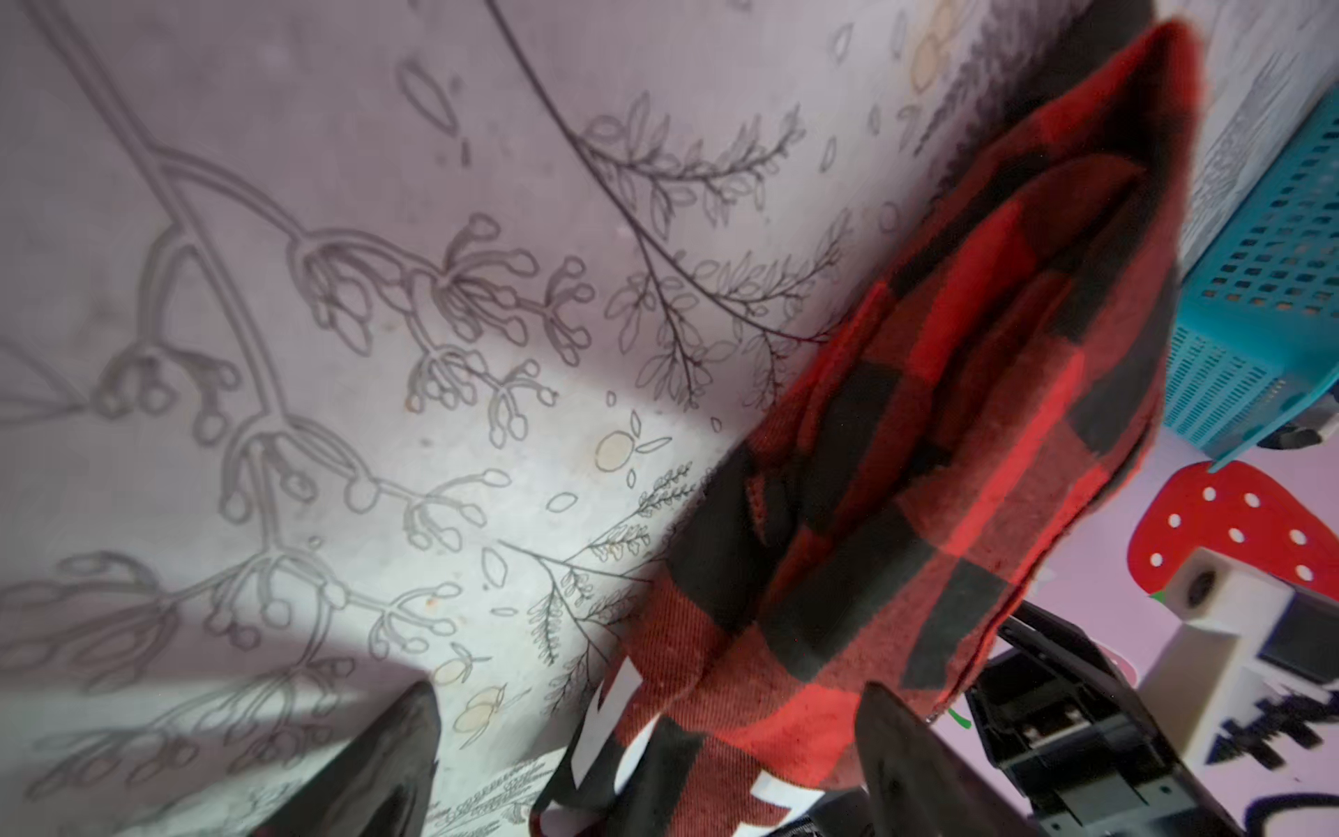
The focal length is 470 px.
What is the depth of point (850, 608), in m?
0.092
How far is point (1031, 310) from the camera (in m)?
0.090
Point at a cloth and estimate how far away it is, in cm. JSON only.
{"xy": [969, 416], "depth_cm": 9.4}
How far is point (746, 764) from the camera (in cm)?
11.3
